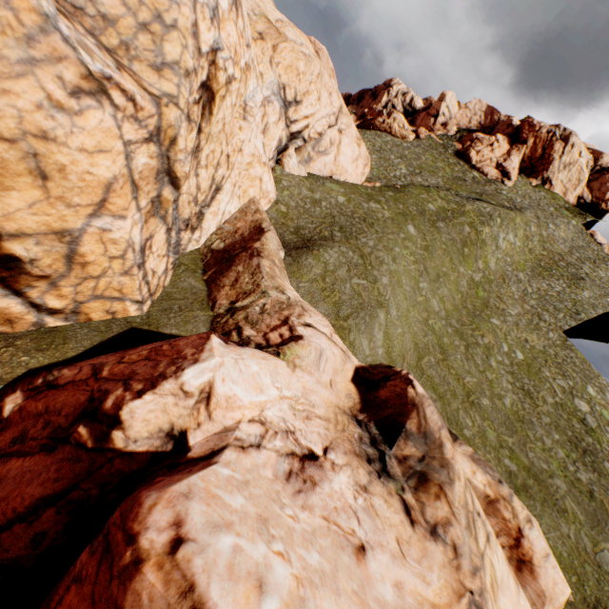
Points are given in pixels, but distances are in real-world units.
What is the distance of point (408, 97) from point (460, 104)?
41.4 ft

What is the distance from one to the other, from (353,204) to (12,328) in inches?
925

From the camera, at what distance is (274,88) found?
21500 millimetres

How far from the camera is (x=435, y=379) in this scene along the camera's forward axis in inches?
791

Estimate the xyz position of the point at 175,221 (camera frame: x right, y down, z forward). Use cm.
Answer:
(-604, -390, 1427)

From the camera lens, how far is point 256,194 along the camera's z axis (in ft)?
68.9

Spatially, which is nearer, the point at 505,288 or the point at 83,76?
the point at 83,76

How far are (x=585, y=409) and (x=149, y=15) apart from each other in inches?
1411

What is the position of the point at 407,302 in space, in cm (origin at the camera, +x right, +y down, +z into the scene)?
(749, -17, 2209)

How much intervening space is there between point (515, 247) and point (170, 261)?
41.8 metres

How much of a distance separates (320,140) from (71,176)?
2390cm

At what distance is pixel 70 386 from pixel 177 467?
4.79 meters

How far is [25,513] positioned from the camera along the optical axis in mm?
6488

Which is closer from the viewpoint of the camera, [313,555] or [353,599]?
[353,599]

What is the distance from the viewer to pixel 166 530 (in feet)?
15.8

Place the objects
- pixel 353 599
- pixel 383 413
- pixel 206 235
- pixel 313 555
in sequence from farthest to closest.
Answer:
pixel 206 235 > pixel 383 413 > pixel 313 555 > pixel 353 599

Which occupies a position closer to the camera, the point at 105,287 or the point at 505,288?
the point at 105,287

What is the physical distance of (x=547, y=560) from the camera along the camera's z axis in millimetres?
12359

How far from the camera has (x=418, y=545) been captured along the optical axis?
9.41 metres

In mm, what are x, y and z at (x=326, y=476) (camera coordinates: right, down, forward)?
(697, 5350, 9484)

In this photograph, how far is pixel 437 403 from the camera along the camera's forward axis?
61.1 ft

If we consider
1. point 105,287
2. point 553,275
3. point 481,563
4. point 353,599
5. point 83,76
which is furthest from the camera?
point 553,275

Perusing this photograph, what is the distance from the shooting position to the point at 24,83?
23.6ft
